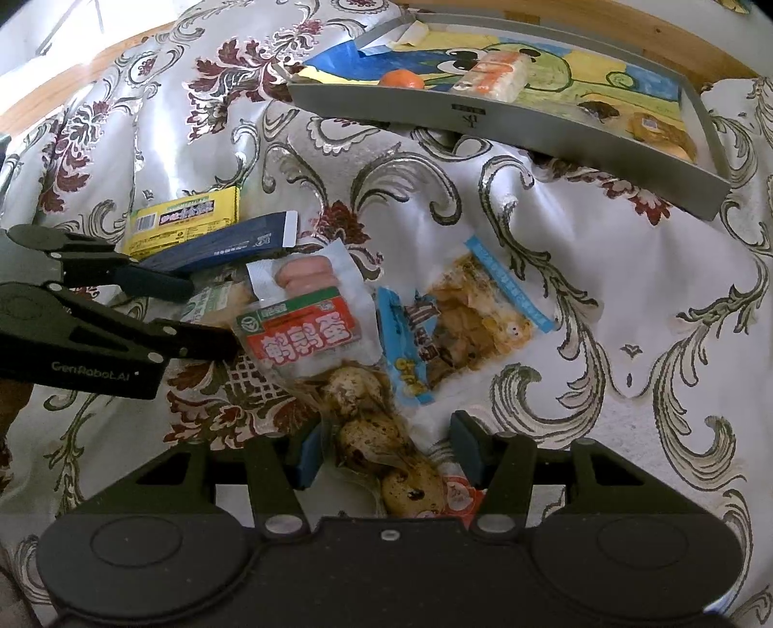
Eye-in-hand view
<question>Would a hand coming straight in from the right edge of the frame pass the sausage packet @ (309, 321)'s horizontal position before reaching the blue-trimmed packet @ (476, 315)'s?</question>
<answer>No</answer>
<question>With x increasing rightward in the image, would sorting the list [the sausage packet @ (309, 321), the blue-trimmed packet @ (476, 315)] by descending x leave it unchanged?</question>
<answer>No</answer>
